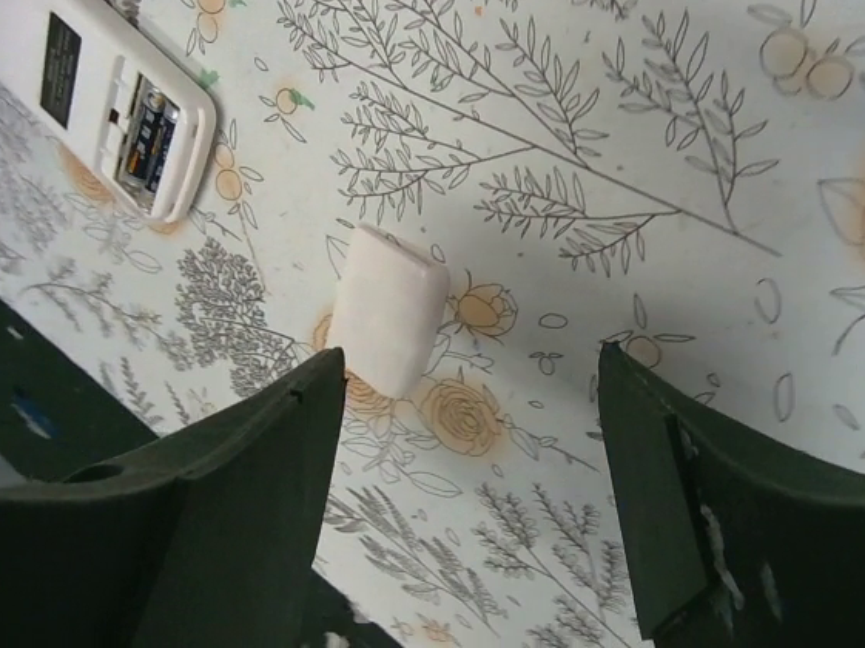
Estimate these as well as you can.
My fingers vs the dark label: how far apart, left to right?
Left: 14.0 cm.

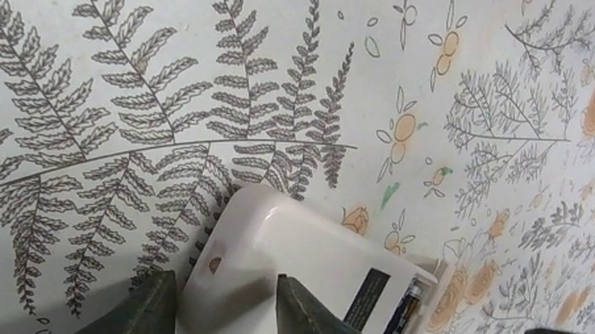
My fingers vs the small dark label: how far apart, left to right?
Right: 5.4 cm.

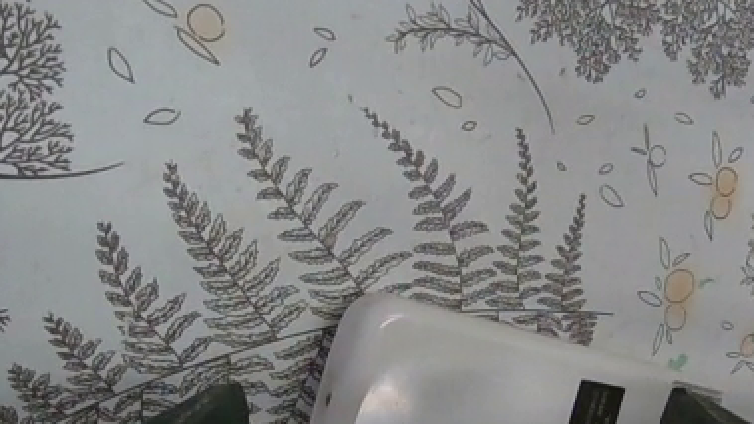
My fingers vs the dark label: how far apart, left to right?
Right: 3.6 cm.

